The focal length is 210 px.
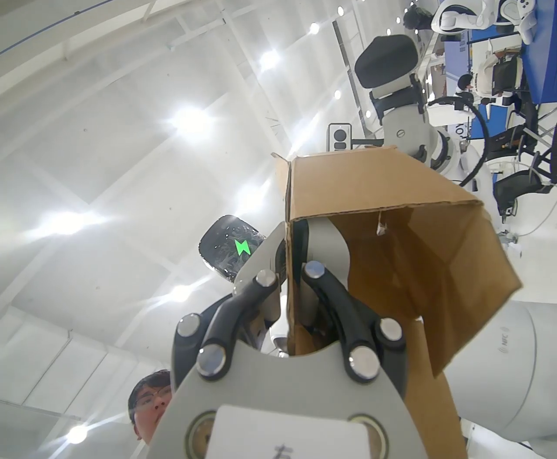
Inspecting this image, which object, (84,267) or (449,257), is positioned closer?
(449,257)

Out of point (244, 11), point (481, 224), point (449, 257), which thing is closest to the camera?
point (481, 224)

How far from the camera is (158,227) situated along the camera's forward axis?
3190 millimetres

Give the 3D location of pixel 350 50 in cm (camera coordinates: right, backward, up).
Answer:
(146.8, -467.9, 387.8)

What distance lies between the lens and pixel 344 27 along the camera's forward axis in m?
4.462

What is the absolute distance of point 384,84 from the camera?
216 mm

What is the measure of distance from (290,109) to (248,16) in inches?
66.17

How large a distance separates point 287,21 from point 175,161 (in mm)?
3373

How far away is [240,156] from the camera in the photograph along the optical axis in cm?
370.5

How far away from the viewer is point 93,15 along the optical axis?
6.691ft

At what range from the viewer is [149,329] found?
3.408 metres

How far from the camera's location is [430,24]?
5.110ft

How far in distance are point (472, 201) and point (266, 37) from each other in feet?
15.856

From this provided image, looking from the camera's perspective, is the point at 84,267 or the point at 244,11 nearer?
the point at 84,267

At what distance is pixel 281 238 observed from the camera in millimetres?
109

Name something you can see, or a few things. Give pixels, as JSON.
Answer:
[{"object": "carton", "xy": [391, 209]}]

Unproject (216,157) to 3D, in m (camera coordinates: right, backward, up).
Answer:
(-1.170, -3.489, 1.030)

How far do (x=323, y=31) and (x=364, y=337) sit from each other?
5759 millimetres
